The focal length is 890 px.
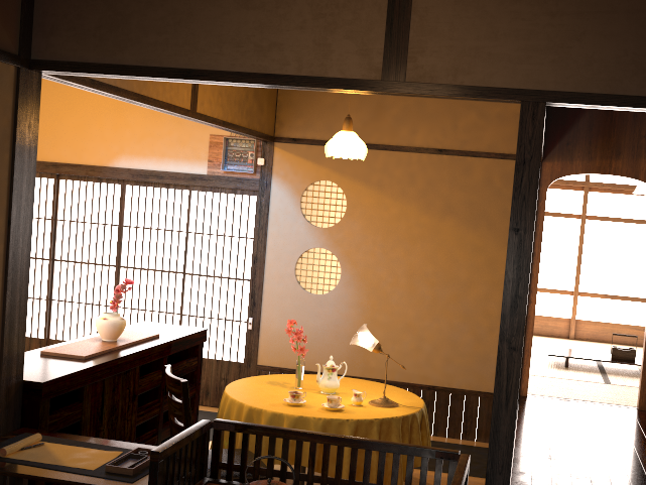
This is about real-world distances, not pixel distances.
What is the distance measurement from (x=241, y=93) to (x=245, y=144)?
1026 millimetres

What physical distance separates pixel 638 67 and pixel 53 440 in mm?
3011

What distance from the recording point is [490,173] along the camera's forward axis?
756 cm

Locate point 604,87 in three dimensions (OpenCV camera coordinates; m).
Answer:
(1.16, -0.64, 3.63)

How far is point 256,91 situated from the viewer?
7.43 m

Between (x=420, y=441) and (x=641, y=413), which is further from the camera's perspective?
(x=641, y=413)

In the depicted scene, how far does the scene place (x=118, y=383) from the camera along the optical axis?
5.21 metres

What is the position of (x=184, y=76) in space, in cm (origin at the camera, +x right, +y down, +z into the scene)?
(-61, -74, 405)

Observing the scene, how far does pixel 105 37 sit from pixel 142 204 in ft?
21.3

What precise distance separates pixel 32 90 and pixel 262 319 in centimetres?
414

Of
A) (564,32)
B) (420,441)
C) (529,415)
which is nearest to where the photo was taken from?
(564,32)

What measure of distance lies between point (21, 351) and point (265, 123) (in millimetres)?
3833

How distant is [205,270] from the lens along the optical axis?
10113 mm

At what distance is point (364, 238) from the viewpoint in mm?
7835

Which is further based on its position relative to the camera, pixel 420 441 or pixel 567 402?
pixel 567 402

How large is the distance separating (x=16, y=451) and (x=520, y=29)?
9.12 ft

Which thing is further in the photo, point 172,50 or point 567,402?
point 567,402

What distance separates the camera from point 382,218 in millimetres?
7792

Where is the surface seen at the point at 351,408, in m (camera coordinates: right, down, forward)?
(0.18, 1.03, 5.50)

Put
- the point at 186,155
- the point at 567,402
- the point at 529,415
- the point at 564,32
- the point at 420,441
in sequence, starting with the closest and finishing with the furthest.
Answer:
the point at 564,32
the point at 420,441
the point at 529,415
the point at 567,402
the point at 186,155

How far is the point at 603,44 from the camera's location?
363 centimetres

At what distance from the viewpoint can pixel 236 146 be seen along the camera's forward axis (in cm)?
807

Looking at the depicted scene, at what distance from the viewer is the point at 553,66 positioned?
3674mm
